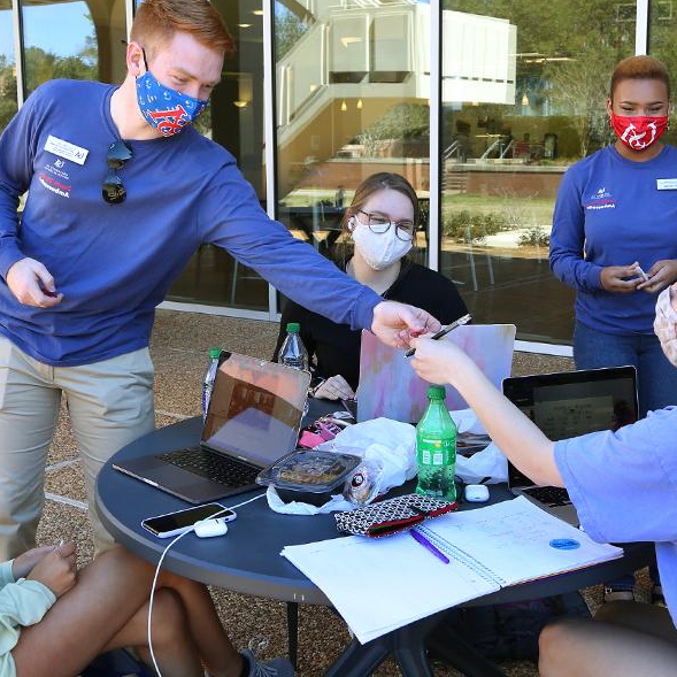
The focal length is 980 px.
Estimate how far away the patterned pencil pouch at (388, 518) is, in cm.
189.1
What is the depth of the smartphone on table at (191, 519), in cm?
191.8
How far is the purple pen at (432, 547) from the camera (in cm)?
182.2
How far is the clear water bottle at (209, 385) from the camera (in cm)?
252.4
